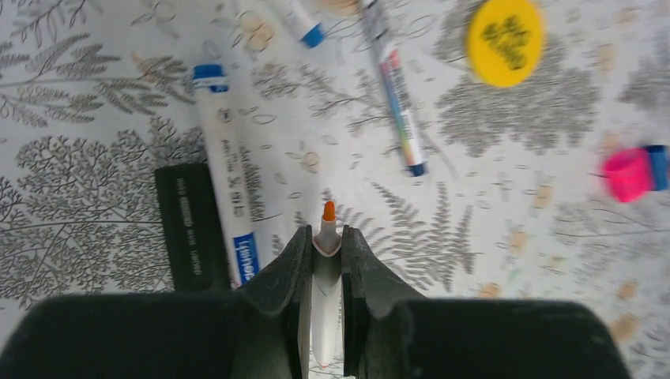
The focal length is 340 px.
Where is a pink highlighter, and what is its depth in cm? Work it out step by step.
Position in the image: (626, 169)
Endpoints: (621, 151), (637, 198)
Span in pixels = √((637 − 621)² + (198 − 151)²) = 50 px
Real span ≈ 3.5 cm
Distance from the camera = focal length × real span ÷ span in pixels = 340 × 3.5 ÷ 50 = 23.8 cm
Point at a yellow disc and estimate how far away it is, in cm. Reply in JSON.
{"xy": [503, 43], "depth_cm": 19.0}
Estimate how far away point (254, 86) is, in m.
0.166
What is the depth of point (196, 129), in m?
0.164
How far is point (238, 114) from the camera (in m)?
0.167
